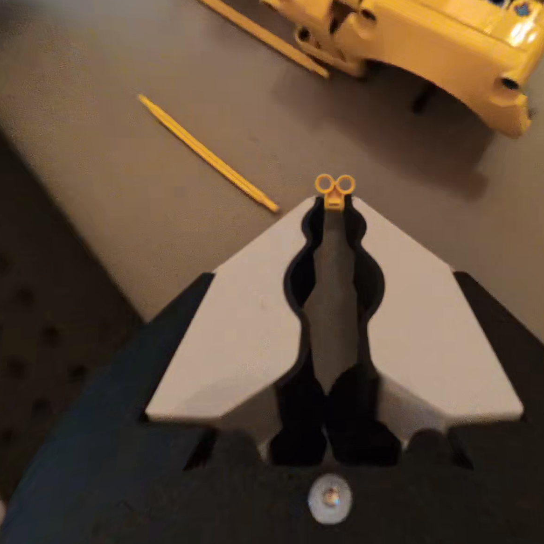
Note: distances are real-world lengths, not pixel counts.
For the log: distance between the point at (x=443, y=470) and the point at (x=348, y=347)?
11.1 cm
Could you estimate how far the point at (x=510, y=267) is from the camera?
13.5 cm
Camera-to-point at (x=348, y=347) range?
16.2 cm
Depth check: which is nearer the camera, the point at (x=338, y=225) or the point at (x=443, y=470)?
The point at (x=443, y=470)
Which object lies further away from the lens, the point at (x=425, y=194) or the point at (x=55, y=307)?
The point at (x=55, y=307)
